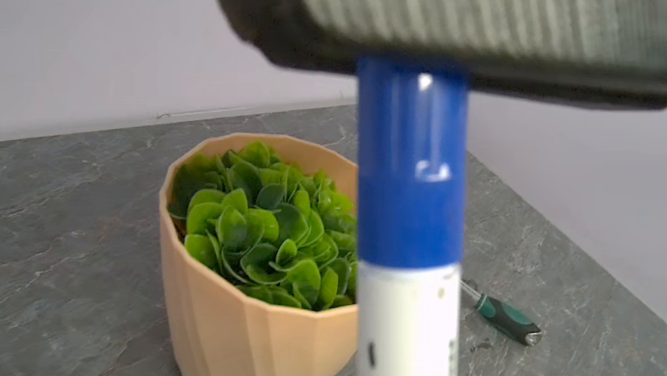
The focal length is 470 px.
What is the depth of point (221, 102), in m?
0.528
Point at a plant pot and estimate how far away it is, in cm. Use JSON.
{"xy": [257, 355], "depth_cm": 22.9}
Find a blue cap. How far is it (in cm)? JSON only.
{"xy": [410, 102], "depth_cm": 4.7}
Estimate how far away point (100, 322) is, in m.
0.302
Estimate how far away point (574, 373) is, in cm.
43.7
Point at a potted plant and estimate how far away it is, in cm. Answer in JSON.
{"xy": [257, 195], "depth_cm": 25.8}
